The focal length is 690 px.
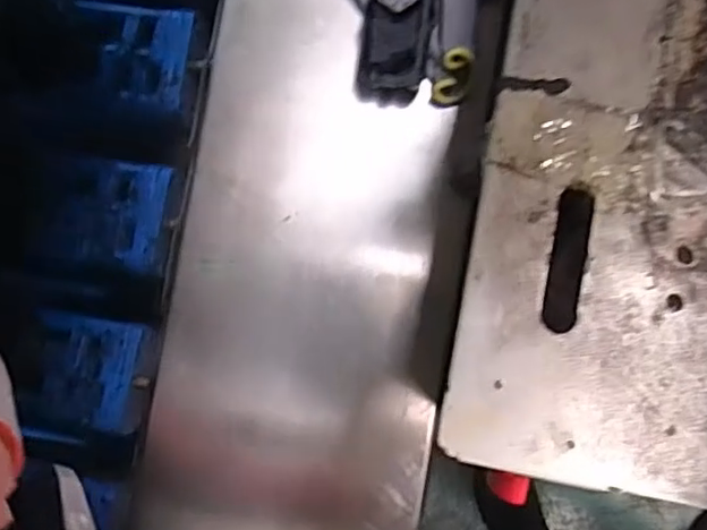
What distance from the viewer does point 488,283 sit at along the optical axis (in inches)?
14.80

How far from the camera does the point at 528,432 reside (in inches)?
14.45

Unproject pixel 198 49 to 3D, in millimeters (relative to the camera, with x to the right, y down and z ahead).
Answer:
(-136, -189, 613)

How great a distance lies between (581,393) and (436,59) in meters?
0.294

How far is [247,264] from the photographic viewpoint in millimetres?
560

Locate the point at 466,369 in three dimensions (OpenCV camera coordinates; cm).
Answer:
(6.2, 5.7, 37.4)

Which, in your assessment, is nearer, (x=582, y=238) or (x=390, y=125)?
(x=582, y=238)

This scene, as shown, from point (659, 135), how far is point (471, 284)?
5.03 inches

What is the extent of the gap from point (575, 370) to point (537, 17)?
0.640 feet

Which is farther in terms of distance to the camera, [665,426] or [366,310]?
[366,310]

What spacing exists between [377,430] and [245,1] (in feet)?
1.194

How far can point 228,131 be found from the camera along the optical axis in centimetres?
56.8

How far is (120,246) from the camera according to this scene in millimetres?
611

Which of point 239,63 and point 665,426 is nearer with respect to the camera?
point 665,426

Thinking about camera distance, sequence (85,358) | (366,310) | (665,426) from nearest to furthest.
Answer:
1. (665,426)
2. (366,310)
3. (85,358)

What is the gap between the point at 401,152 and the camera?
54.7cm

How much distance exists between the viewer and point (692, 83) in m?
0.367

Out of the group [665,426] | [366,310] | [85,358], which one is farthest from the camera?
[85,358]

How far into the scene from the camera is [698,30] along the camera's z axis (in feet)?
1.213

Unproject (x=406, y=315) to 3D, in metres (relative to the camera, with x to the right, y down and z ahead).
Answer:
(0.042, 0.040, 0.542)

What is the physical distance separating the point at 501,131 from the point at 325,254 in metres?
0.202

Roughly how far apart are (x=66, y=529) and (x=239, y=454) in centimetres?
19.2

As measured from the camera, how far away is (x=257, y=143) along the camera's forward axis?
56.3cm
